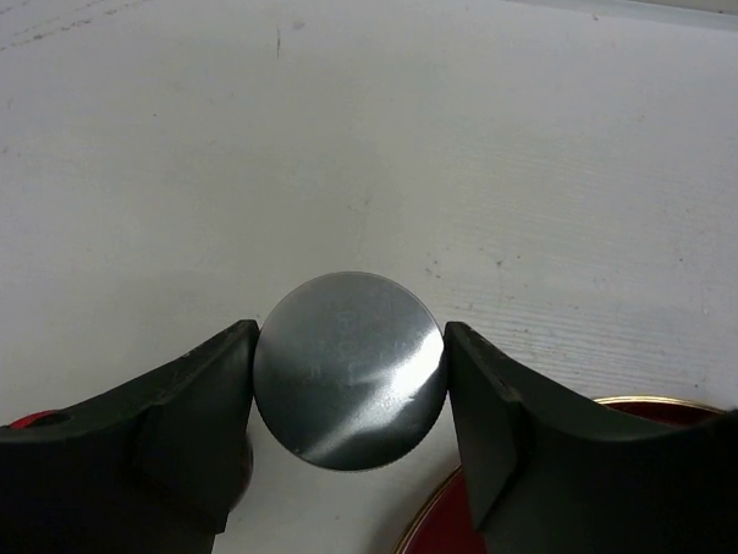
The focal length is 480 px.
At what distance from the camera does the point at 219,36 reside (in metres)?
0.34

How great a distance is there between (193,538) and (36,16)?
406 millimetres

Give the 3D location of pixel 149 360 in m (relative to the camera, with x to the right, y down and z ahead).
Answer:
(-0.132, 0.050, 0.285)

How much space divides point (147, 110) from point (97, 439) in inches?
12.51

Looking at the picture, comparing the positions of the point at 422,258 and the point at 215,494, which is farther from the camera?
the point at 422,258

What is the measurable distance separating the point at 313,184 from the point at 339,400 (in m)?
0.21

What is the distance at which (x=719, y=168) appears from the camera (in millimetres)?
313

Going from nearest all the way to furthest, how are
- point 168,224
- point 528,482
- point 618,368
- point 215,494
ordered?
point 528,482 → point 215,494 → point 618,368 → point 168,224

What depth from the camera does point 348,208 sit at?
12.10 inches

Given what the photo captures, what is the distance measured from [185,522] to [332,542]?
7.70 inches

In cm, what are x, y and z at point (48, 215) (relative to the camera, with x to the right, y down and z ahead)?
(-21.0, -4.0, 30.8)

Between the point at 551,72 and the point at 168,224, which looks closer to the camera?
the point at 168,224

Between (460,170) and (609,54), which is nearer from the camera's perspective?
(460,170)

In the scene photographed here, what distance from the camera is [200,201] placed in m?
0.31

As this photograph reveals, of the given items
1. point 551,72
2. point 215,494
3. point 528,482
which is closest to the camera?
point 528,482

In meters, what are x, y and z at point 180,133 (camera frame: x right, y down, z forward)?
(-0.128, -0.097, 0.321)

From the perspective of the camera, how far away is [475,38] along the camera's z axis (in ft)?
1.11

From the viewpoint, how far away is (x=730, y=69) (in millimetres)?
331

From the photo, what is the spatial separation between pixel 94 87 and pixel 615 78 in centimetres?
36.4

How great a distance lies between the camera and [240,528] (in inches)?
10.34

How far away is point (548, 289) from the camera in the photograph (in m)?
0.29

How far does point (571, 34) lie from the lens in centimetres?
33.8

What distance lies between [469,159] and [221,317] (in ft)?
0.62
